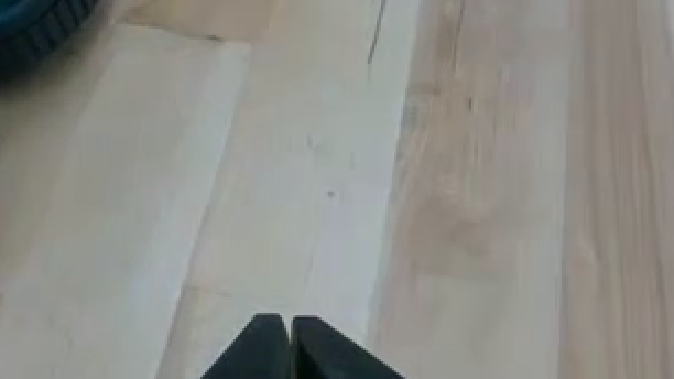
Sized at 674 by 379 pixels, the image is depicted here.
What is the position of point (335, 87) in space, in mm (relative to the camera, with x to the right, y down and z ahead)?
(-1, -30, 217)

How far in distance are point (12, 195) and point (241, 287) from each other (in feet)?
0.23

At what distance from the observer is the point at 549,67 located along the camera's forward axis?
229 mm

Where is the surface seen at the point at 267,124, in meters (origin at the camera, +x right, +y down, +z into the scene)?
(-0.021, -0.019, 0.207)

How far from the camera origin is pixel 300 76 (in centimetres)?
21.7

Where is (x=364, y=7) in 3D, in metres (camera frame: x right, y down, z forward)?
(0.008, -0.058, 0.234)

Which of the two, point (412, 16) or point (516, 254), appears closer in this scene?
point (516, 254)

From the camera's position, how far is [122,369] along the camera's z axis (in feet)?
0.54

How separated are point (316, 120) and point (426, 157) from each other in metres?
0.03

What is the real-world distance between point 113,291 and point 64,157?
45mm

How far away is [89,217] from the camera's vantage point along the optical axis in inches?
7.27

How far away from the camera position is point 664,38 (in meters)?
0.24

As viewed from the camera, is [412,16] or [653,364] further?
[412,16]

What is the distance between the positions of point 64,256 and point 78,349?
0.03 metres

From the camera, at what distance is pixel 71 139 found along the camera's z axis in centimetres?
19.7

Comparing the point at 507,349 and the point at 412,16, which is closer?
the point at 507,349

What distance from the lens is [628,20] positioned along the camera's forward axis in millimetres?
242

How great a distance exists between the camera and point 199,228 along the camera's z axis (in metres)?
0.19

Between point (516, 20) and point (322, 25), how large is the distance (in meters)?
0.06

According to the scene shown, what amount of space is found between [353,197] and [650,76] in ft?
0.33

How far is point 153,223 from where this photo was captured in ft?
0.61
